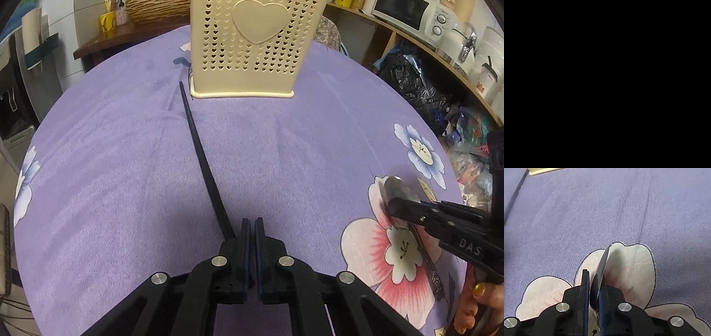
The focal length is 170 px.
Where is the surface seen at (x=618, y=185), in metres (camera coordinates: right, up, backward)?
(0.013, 0.076, -0.182)

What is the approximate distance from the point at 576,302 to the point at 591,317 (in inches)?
1.55

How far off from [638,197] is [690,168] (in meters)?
0.081

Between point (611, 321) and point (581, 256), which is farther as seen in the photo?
point (581, 256)

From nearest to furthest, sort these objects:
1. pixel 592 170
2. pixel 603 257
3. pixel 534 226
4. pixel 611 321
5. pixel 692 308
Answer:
1. pixel 611 321
2. pixel 692 308
3. pixel 603 257
4. pixel 534 226
5. pixel 592 170

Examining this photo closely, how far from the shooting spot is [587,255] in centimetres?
15.0

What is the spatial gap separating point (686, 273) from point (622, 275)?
0.051m

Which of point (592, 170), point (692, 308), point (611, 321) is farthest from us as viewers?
point (592, 170)

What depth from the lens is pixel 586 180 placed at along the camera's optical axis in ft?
0.665

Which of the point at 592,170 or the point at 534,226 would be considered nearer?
the point at 534,226

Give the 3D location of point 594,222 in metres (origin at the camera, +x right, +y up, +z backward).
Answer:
(-0.012, 0.030, -0.166)

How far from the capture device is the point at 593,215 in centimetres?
17.1

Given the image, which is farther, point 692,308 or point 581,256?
point 581,256

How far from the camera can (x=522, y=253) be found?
17.2 cm

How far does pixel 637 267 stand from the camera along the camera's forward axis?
13.3 centimetres

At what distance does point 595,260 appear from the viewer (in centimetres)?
14.6

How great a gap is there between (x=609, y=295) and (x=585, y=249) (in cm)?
6.7

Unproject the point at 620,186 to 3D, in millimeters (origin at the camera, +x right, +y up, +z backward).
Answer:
(16, 73, -181)

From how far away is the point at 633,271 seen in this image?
0.133m

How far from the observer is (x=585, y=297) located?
0.094 metres

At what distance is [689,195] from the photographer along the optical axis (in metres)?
0.151

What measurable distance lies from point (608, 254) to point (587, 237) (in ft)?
0.096

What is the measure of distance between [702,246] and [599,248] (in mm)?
90
